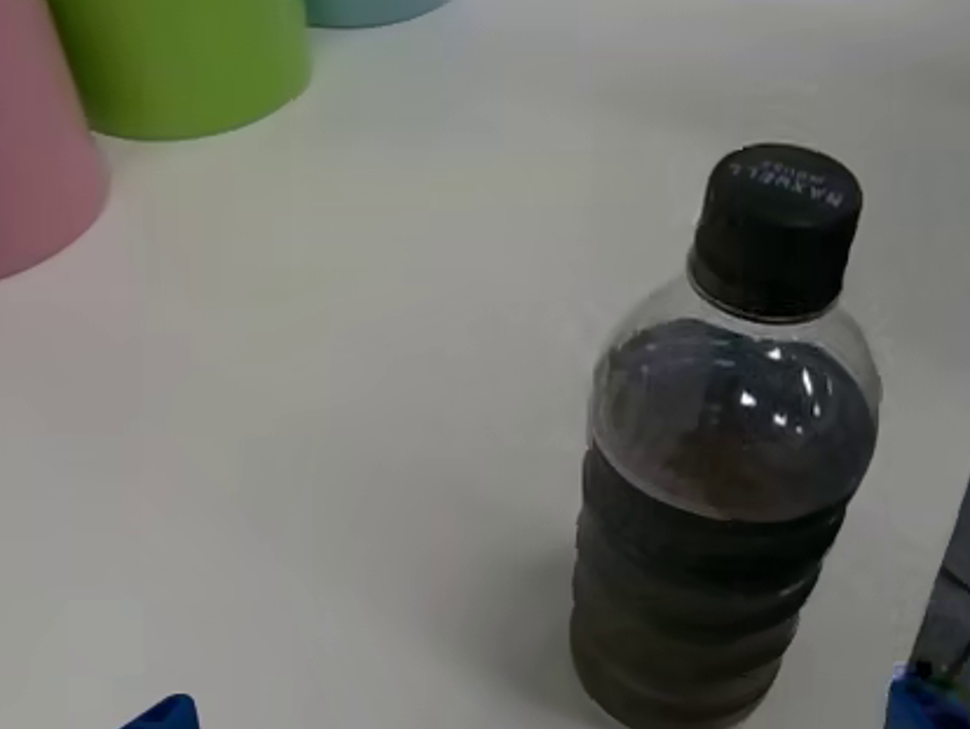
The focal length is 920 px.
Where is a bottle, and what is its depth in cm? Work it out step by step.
Location: (725, 441)
Opposite edges: (590, 427), (870, 457)
Apparent size = sqrt((870 - 590)**2 + (457 - 427)**2) = 282 px
True size ~ 6.5 cm
Distance = focal length * true size / apparent size = 920 * 6.5 / 282 = 21.2 cm
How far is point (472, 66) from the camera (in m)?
0.598
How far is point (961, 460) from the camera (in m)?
0.377
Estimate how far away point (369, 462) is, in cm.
37.2
